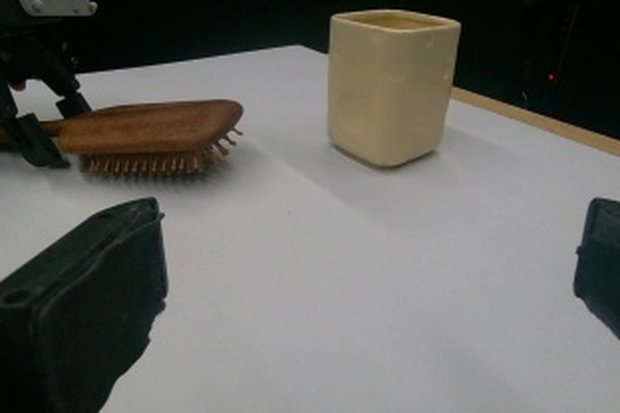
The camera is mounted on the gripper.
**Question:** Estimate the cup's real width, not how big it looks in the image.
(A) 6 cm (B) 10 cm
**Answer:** (B) 10 cm

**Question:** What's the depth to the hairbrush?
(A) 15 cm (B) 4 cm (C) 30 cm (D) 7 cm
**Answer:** (C) 30 cm

